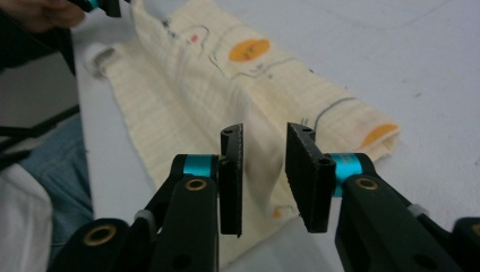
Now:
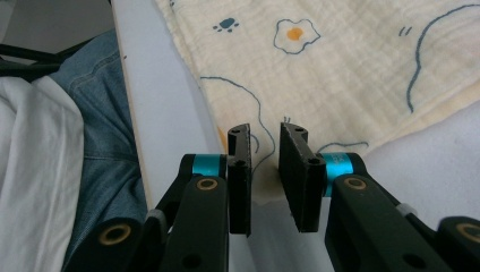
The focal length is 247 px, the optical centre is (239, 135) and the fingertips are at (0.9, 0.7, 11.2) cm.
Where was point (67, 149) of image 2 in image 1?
[33, 239]
